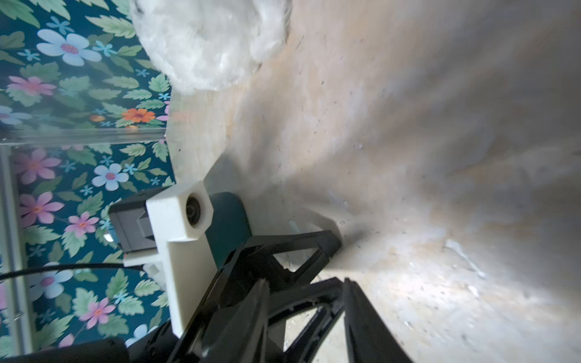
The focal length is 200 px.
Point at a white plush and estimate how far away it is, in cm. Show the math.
Pixel: (208, 42)
Edge pixels: (143, 47), (282, 47)
Size in pixels = 282 - 143 = 139 px
True size ≈ 11.4 cm
Depth = focal length · true size / size in pixels = 200 · 11.4 / 139 = 16.4 cm
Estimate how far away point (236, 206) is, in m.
0.29
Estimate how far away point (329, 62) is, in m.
0.15
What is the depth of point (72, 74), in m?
0.47
